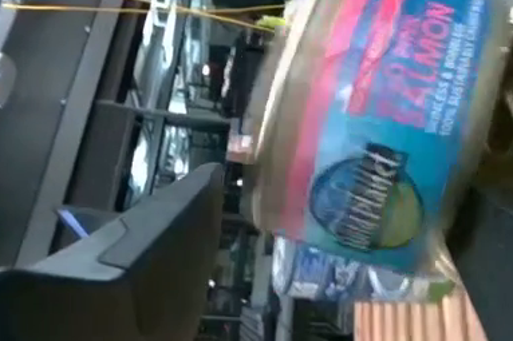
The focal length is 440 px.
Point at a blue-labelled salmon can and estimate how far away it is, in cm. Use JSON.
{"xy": [390, 54], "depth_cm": 9.0}
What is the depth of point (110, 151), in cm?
335.3
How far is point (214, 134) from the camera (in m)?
3.778
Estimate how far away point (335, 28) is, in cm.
9.3
